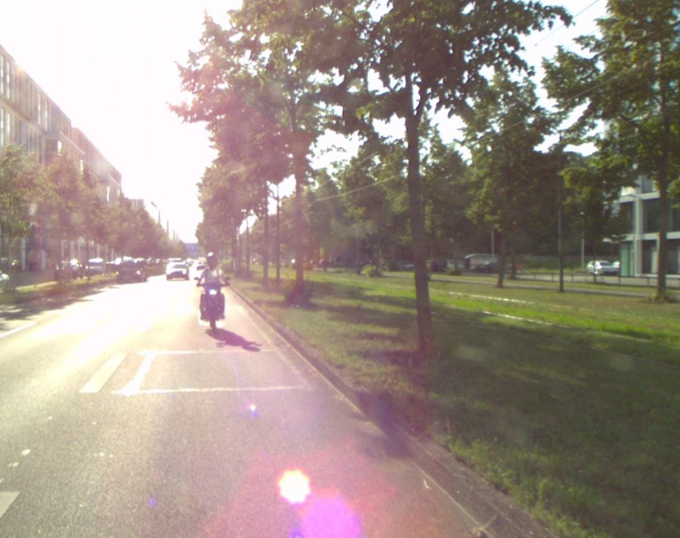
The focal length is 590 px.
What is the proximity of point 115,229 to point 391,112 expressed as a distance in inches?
1982

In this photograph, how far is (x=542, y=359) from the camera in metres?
10.2

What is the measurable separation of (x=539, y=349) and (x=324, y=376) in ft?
15.9

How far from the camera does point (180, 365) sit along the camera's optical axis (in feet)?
30.3

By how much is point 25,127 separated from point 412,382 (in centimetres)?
7303

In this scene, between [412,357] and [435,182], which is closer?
[412,357]

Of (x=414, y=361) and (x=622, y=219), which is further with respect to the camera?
(x=622, y=219)

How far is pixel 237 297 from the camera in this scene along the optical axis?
81.7ft

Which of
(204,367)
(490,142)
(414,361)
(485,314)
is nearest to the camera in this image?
(414,361)

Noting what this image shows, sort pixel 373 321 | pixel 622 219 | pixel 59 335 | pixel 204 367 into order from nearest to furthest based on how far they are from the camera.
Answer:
pixel 204 367
pixel 59 335
pixel 373 321
pixel 622 219

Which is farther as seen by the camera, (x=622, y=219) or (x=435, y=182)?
(x=622, y=219)

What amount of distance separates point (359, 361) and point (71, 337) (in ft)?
23.5

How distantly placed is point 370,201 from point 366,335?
36514mm

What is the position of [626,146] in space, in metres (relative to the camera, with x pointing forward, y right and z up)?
(21.80, 8.70, 3.95)

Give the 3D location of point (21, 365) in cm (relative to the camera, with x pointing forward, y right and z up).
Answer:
(894, -529, -162)

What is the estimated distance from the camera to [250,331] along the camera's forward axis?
13476mm

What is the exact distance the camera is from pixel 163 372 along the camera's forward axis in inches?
341

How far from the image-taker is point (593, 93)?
21.2m

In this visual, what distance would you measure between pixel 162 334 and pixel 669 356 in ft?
30.4

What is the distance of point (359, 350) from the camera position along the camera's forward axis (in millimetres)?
9942

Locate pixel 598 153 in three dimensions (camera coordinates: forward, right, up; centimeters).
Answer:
(2295, 830, 395)

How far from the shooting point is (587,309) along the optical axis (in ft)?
65.7

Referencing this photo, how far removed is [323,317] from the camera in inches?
579
